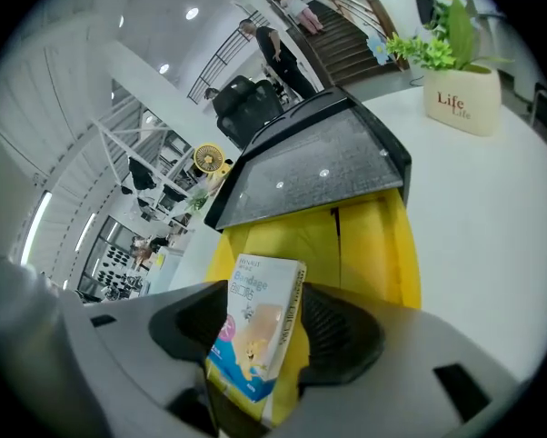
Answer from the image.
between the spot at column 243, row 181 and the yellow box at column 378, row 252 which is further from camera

Farther: the spot at column 243, row 181

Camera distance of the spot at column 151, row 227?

428.0 centimetres or so.

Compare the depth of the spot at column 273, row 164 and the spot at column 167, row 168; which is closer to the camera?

The spot at column 273, row 164 is closer.

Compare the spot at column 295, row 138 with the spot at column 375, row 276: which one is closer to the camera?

Closer: the spot at column 375, row 276

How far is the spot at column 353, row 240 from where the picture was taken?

It's about 11.6 centimetres away.

